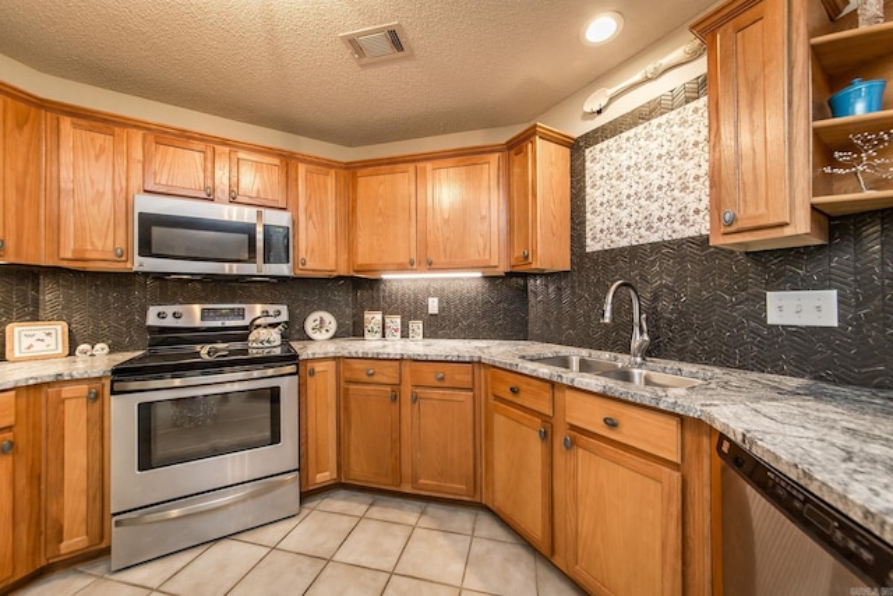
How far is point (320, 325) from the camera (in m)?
2.760
